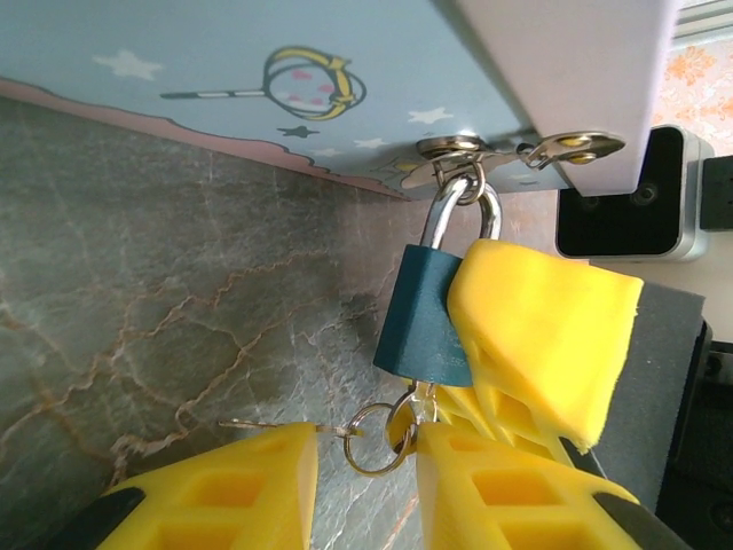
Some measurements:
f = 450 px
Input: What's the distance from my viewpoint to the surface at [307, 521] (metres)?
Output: 0.083 metres
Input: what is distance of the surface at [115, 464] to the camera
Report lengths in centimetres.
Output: 7.2 centimetres
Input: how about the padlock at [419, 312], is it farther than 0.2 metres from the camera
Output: no
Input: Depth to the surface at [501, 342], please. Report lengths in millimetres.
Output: 80 millimetres
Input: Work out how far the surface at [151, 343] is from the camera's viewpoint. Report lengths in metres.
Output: 0.078 metres
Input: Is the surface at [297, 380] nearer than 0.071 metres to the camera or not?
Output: no
